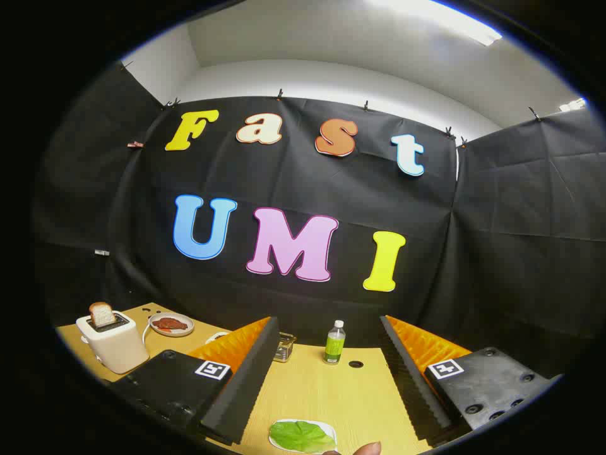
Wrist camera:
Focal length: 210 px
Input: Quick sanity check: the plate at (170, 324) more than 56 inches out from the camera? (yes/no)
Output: no
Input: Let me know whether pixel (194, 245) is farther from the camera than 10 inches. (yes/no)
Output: yes
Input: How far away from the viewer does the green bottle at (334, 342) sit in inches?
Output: Looks like 23 inches.
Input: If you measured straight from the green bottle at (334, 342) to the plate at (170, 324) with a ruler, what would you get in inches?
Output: Estimated: 27 inches.
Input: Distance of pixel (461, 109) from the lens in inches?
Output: 42 inches from the camera.
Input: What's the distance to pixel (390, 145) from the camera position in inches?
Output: It's roughly 37 inches from the lens.
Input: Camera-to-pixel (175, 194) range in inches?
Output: Around 36 inches.
